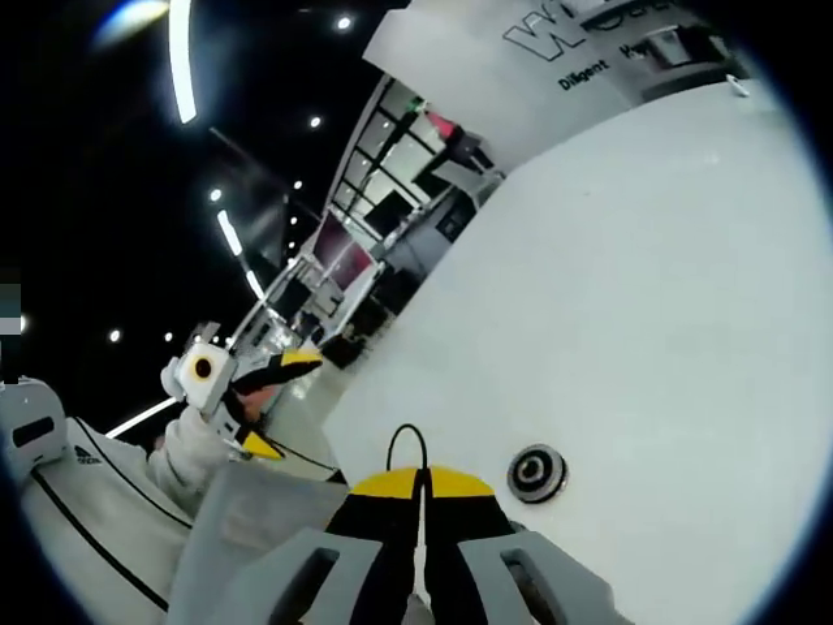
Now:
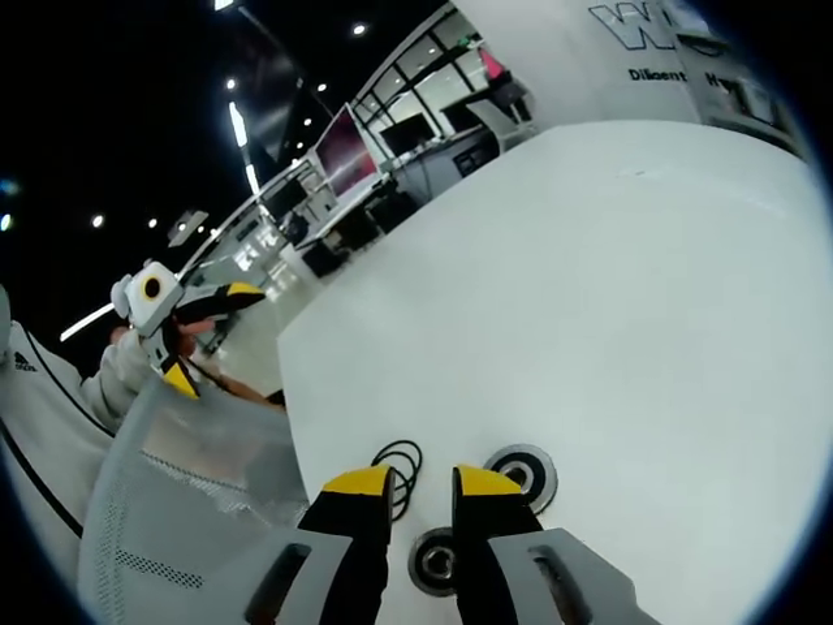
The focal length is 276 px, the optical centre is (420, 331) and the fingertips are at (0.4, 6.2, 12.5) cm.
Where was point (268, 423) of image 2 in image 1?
[336, 495]
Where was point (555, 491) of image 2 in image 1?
[563, 476]
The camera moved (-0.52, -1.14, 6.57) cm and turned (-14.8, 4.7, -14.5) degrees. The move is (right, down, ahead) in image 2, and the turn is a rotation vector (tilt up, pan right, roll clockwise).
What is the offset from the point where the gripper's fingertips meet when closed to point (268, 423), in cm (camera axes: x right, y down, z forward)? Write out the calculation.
In image 1: (336, 495)
Lens distortion: too large to triangulate
Depth by eye ≈ 29.6 cm
Right of the camera ≈ -19.1 cm
Down from the camera ≈ 11.7 cm
Offset = (right, down, depth) - fingertips = (-19.1, 11.7, 29.6) - (0.4, 6.2, 12.5) = (-19.5, 5.5, 17.1) cm
Would closing now pinch that exact spot? no
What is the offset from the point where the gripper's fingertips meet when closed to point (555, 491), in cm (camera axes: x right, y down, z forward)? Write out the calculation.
In image 1: (563, 476)
Lens distortion: large, but it has little effect on this depth
Corrected for the turn = (563, 476) rotated by (14.8, -4.7, 14.5) degrees = (496, 415)
Disparity in y = 415 - 491 = -76 px
Pixels from centre = 415 - 331 = 84 px
Depth = (focal length × move down - pixels from centre × move ahead) / disparity = (276 × (-1.14) - 84 × 6.57) / (-76) = (-314.64 - 551.88) / (-76) = -866.52 / (-76) = 11.4 cm
Right of the camera ≈ 7.1 cm
Down from the camera ≈ 8.4 cm
Offset = (right, down, depth) - fingertips = (7.1, 8.4, 11.4) - (0.4, 6.2, 12.5) = (6.7, 2.2, -1.1) cm
Would closing now pinch that exact spot? no
